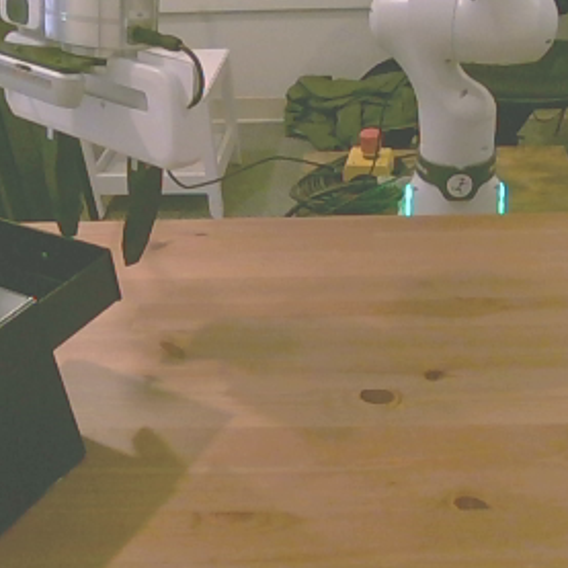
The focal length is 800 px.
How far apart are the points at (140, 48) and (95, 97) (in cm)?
5.5
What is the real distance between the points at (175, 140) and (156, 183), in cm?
6.5
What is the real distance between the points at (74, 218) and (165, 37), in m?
0.21
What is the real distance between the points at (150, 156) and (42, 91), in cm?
12.4
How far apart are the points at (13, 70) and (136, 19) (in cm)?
14.0
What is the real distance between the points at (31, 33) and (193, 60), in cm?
14.7
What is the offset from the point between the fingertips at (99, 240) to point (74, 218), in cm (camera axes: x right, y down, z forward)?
-2.8, -2.1, 2.2
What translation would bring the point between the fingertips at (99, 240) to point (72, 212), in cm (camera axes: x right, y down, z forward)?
-2.9, -2.6, 1.7
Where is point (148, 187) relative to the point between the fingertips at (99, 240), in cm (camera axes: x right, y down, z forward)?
5.6, -4.0, -5.6
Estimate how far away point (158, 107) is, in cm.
58.5
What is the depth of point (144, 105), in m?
0.59
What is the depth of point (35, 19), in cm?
59.8
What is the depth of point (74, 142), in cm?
68.5
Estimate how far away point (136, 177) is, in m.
0.63
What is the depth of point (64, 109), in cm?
64.1
